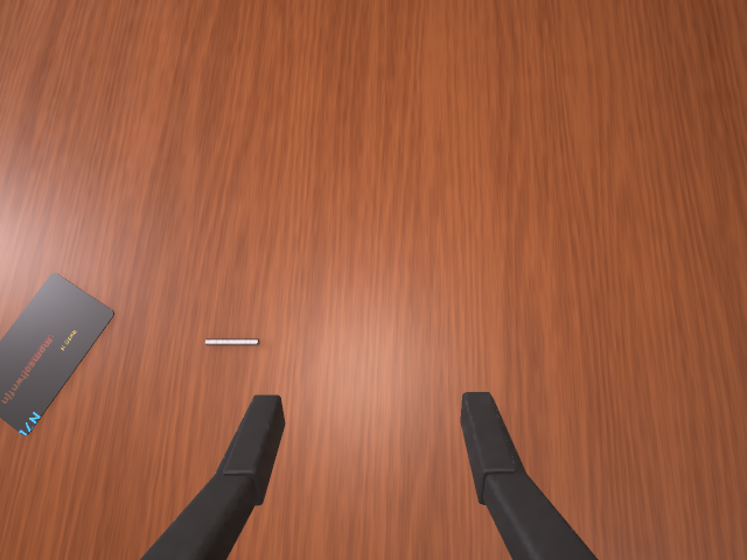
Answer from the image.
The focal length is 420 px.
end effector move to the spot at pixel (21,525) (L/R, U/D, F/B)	8 inches to the left, then 5 inches down, then 2 inches forward
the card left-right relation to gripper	Left
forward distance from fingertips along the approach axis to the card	4 inches
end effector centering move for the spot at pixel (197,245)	5 inches to the left, then 0 inches up
